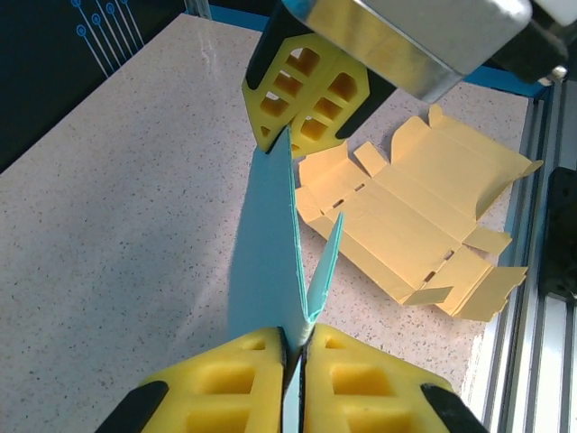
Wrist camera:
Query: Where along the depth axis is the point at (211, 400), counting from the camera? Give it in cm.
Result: 6
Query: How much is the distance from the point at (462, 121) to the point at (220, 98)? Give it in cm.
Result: 40
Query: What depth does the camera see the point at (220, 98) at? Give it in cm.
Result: 61
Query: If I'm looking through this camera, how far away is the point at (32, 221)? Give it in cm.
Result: 49
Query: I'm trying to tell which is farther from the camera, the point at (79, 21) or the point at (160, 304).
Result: point at (79, 21)
